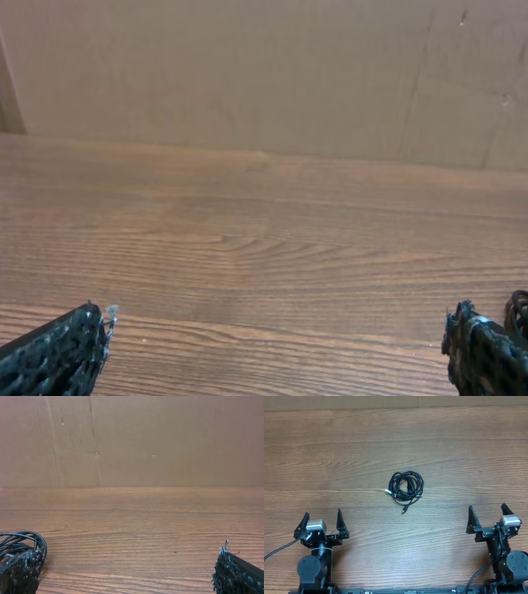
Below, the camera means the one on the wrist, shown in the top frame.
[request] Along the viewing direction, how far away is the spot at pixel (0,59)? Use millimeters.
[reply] 615 mm
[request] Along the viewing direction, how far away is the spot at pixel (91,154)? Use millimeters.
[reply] 605 mm
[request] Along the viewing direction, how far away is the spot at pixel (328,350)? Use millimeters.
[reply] 282 mm
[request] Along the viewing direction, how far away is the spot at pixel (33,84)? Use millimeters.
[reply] 628 mm
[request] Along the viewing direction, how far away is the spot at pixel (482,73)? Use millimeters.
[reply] 526 mm
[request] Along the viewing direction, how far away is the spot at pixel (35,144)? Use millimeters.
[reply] 639 mm
